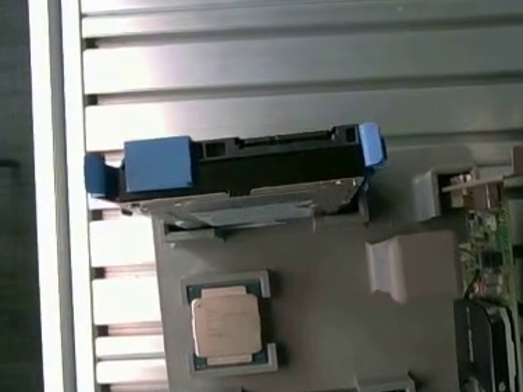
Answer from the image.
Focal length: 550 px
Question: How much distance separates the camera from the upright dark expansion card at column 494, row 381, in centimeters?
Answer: 27.4 cm

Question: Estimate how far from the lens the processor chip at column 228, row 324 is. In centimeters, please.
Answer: 34.7 cm

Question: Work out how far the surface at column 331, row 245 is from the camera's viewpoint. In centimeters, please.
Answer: 36.3 cm

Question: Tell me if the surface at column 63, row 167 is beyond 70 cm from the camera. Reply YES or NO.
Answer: NO

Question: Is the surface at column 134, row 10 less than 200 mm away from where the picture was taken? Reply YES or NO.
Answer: NO

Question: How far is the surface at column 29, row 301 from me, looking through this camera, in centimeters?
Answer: 124.2 cm

